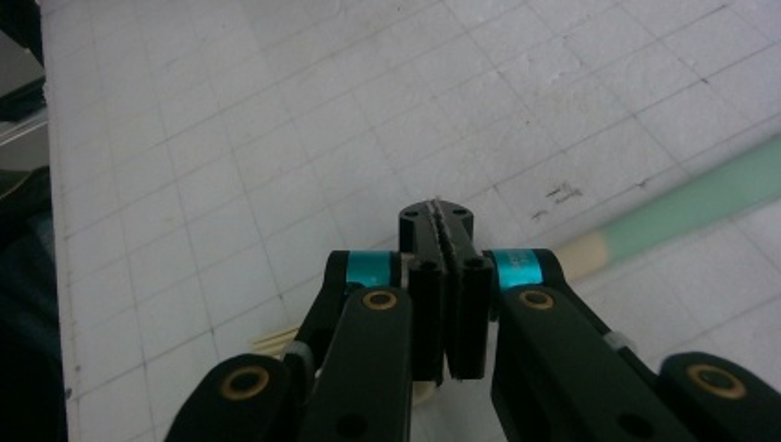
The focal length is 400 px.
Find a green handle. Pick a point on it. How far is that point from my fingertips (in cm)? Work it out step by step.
Where the fingertips would meet: at (422, 243), depth ≈ 11.2 cm
Green handle: at (710, 196), depth ≈ 10.1 cm
Ahead = object depth − fingertip depth = 10.1 − 11.2 = -1.1 cm
Right of the fingertips ≈ 7.2 cm
Down from the fingertips ≈ -1.3 cm
Straight-line distance = √(ahead² + right² + down²) = √((-1.1)² + 7.2² + (-1.3)²) = 7.4 cm
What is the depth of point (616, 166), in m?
0.11
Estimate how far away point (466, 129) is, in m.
0.13
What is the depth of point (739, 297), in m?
0.10
